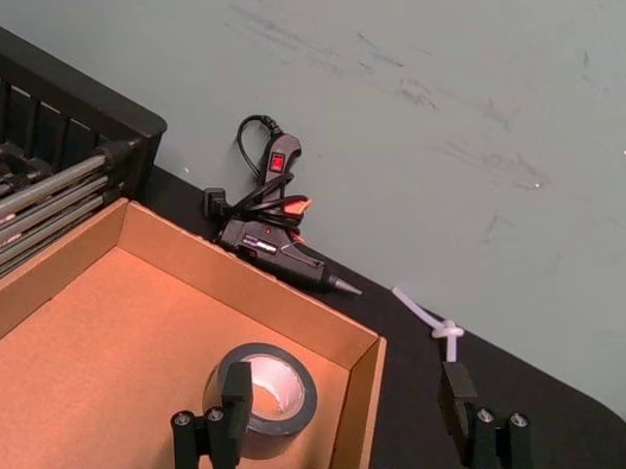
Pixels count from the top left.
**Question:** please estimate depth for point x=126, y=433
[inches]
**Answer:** 9.2 inches

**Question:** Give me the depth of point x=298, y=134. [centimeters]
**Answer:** 38.6 centimeters

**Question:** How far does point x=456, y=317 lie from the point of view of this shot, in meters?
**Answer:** 0.430 meters

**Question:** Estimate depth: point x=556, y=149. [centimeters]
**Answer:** 34.0 centimeters

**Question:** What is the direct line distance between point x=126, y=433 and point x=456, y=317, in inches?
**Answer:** 11.8 inches

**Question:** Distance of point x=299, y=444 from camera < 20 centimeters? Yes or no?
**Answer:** No

